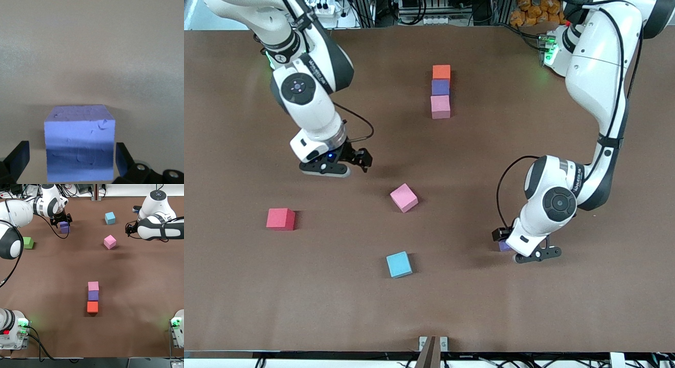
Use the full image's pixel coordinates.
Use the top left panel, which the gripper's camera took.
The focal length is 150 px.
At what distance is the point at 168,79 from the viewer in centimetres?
19.5

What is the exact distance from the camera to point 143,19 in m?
0.181

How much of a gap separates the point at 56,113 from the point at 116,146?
6.8 centimetres

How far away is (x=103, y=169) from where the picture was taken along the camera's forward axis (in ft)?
0.451

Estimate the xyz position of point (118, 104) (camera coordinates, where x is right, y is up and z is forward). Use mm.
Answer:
(34, -16, 192)

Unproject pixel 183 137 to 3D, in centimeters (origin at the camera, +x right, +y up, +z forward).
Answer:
(12.5, -6.3, 21.0)

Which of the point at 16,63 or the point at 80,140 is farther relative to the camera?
the point at 16,63

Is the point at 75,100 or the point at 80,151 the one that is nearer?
the point at 80,151

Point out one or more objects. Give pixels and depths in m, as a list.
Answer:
- matte purple foam cube [80,147]: 0.132 m

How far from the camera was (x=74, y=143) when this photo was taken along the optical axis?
0.429 ft

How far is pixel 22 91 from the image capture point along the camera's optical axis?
17.6 cm

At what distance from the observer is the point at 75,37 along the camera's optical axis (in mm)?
174

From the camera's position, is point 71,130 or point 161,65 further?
point 161,65

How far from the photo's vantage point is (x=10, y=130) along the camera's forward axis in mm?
181

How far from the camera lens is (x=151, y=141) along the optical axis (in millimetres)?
205

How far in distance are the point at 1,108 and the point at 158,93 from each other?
199mm

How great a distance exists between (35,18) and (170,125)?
0.712ft
